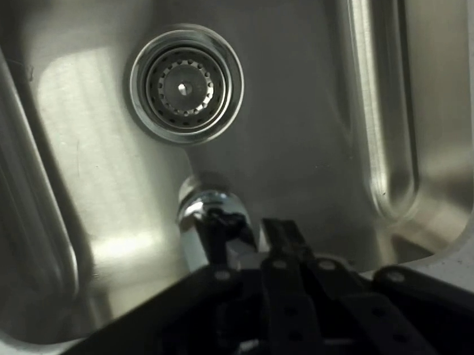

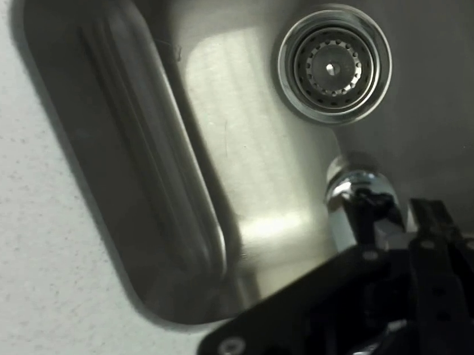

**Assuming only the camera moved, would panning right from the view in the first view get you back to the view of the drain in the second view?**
No

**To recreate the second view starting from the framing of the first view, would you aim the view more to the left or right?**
Left

